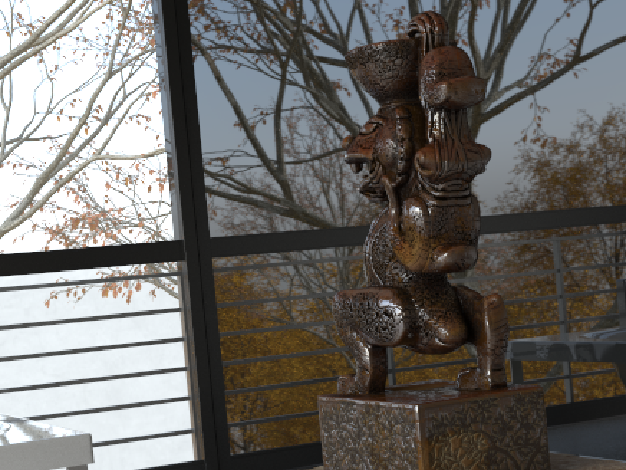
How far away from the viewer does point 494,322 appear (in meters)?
1.02

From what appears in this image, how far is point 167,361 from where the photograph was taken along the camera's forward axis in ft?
24.7

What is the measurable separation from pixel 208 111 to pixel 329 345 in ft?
4.33

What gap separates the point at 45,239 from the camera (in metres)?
7.16

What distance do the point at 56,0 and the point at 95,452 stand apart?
272 centimetres

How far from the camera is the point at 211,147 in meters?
5.42

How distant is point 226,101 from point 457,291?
4.26 meters

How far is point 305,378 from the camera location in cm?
481

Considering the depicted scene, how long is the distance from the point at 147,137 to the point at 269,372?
3.05 metres

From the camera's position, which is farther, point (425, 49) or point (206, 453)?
point (206, 453)

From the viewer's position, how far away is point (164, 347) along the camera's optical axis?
7.57m

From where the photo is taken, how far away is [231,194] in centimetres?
527

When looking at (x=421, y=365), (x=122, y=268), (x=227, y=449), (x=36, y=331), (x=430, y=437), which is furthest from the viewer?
(x=122, y=268)

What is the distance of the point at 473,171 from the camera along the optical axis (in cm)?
102

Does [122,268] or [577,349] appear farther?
[122,268]

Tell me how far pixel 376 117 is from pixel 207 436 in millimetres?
4646

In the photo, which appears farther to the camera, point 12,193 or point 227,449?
point 12,193

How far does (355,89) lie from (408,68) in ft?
10.9

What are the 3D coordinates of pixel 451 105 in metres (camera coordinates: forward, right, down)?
(1.00, 0.11, -0.10)

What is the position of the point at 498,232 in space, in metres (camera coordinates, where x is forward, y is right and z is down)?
(3.69, 0.53, -0.01)

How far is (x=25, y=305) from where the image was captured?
704 centimetres

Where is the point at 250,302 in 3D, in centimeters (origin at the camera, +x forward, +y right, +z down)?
(519, -26, 28)

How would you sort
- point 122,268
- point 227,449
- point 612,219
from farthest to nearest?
1. point 122,268
2. point 227,449
3. point 612,219
